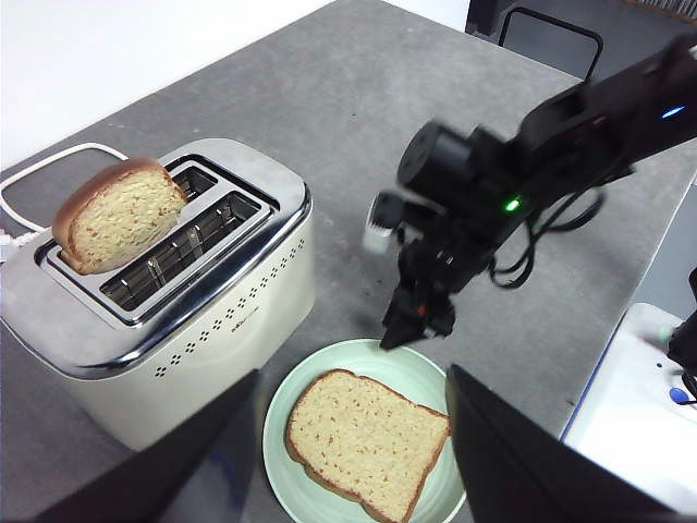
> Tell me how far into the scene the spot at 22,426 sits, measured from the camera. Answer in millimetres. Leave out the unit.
488
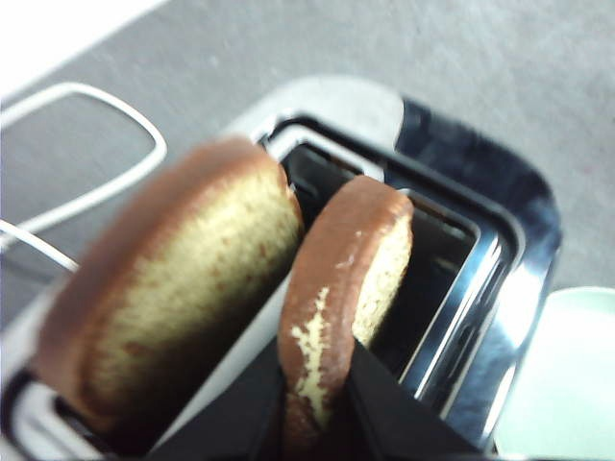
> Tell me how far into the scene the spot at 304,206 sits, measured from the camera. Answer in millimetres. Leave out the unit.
211
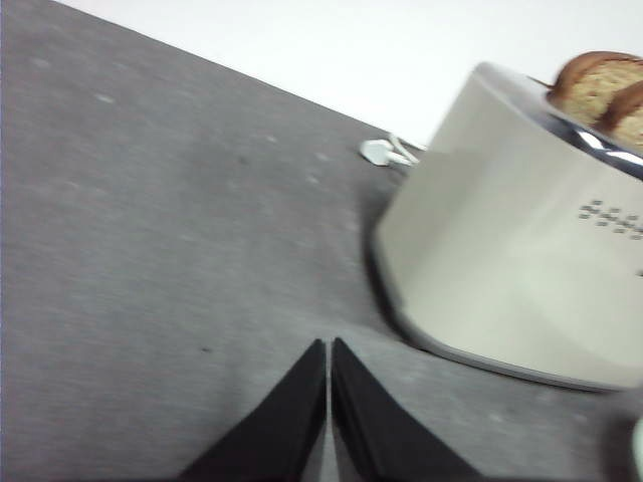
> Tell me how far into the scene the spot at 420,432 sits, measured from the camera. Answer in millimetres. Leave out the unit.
77
